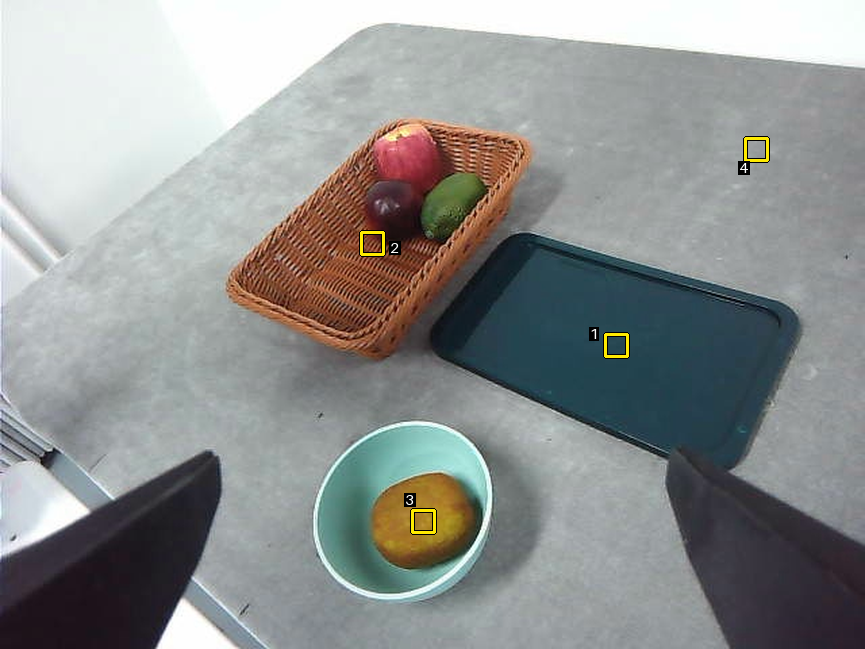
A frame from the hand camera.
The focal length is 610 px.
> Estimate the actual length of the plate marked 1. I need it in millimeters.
267mm
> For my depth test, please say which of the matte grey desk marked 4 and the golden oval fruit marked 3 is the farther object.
the matte grey desk
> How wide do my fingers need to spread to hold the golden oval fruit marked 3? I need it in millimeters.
68mm
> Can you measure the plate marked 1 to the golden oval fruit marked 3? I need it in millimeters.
212mm
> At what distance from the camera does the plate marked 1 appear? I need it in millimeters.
494mm
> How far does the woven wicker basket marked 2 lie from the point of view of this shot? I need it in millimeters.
634mm
